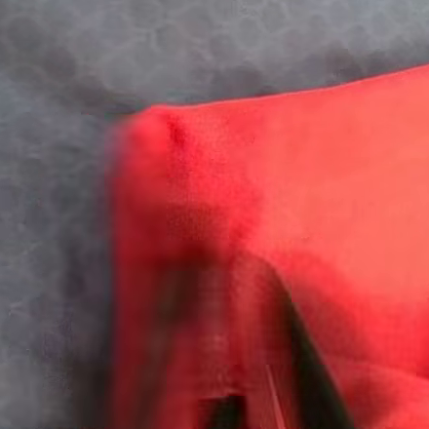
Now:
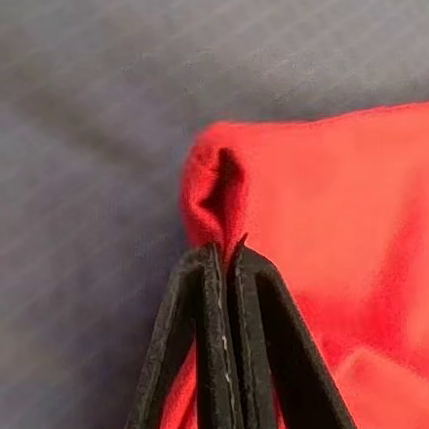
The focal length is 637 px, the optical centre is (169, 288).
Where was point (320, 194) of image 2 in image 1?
[387, 173]
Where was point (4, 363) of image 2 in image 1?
out of view
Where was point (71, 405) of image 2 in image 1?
out of view
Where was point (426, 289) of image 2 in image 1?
out of view
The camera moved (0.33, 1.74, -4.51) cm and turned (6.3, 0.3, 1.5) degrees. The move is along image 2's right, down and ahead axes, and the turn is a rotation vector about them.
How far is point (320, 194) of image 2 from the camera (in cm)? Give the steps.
Same point in image 1: (387, 173)
Lens distortion: small
Corrected for the turn = (387, 173) rotated by (-6.3, -0.3, -1.5) degrees = (378, 239)
Parallax in x = 378 - 320 = 58 px
Pixels from centre = 378 - 169 = 209 px
Depth = (focal length · move right - pixels from centre · move ahead) / parallax = (637 · 0.33 - 209 · (-4.51)) / 58 = (210.21 - (-942.59)) / 58 = 1152.8 / 58 = 19.9 cm
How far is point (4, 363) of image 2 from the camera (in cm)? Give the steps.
Same point in image 1: out of view, so can't triangulate
Depth ≈ 16.8 cm
